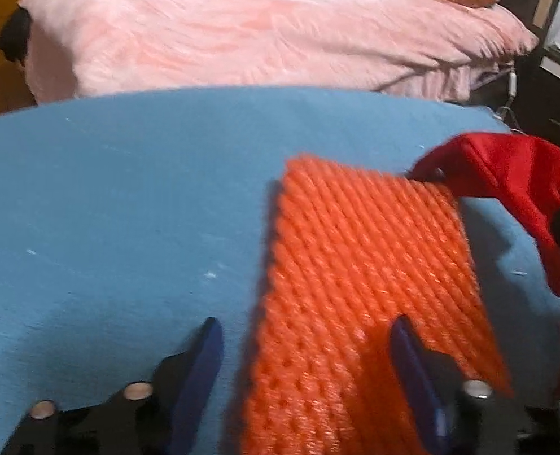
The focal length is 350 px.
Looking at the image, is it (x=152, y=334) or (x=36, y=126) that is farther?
(x=36, y=126)

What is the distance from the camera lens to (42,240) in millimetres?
153

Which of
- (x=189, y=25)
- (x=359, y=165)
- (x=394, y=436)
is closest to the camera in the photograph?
(x=394, y=436)

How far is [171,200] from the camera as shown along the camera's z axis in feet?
0.588

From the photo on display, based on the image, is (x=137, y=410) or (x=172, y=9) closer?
(x=137, y=410)

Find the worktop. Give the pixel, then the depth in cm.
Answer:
[81, 215], 16.7 cm

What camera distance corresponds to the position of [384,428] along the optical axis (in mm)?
94

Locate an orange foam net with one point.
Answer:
[363, 300]

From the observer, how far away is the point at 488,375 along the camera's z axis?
0.102 meters

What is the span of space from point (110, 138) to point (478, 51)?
0.984 meters

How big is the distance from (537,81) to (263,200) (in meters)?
1.718

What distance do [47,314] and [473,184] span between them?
0.216m

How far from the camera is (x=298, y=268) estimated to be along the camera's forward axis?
0.135 meters

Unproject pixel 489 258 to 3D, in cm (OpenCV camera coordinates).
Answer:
(11.5, 1.7, 16.5)

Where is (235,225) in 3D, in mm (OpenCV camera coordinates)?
(-22, -1, 170)

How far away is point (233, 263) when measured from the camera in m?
0.154

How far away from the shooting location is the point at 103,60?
0.329m

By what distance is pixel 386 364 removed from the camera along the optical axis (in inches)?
4.29

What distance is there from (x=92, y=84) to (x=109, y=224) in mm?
255
